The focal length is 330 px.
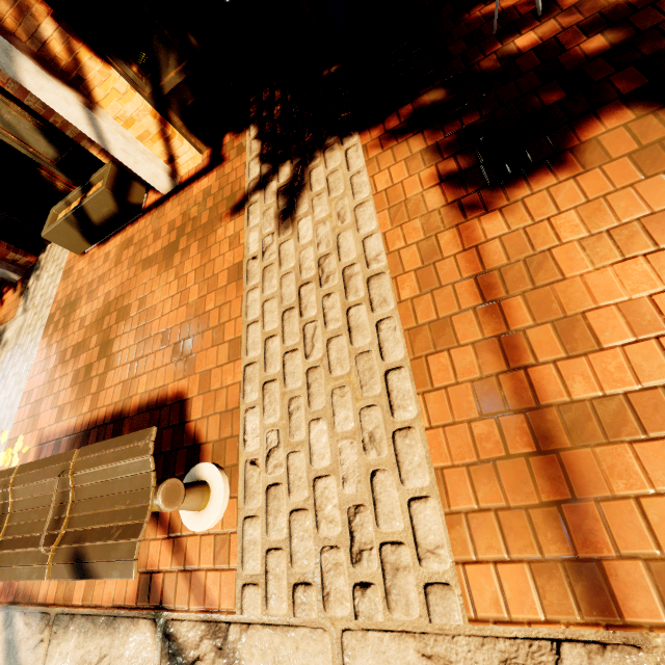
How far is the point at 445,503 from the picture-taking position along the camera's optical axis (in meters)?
1.60

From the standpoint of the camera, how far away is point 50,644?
249 cm

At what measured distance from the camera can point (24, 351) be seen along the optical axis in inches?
189

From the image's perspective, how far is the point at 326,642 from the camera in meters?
1.61

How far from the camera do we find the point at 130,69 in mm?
3469

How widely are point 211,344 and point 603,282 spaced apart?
269 centimetres

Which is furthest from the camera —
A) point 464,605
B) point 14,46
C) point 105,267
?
point 105,267

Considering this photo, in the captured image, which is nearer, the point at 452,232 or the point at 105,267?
the point at 452,232

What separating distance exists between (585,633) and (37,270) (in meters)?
7.93

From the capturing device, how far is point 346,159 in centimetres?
284

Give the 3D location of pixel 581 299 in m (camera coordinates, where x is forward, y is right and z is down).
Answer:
(1.63, 1.22, -0.16)

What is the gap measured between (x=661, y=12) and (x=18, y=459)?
6629 millimetres

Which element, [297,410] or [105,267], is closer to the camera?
[297,410]

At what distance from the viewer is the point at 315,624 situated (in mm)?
1664

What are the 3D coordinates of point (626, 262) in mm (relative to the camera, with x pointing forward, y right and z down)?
(1593, 1406, -336)

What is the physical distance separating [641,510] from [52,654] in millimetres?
3846

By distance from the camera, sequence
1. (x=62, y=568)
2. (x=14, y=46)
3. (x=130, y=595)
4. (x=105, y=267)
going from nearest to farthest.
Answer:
(x=62, y=568)
(x=130, y=595)
(x=14, y=46)
(x=105, y=267)

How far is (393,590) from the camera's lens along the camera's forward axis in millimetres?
1556

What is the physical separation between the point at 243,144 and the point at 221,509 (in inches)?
148

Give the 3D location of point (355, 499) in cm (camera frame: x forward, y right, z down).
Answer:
(179, 13, 90)

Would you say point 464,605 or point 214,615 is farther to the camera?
point 214,615

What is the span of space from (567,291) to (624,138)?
37.2 inches

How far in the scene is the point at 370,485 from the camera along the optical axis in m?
1.78
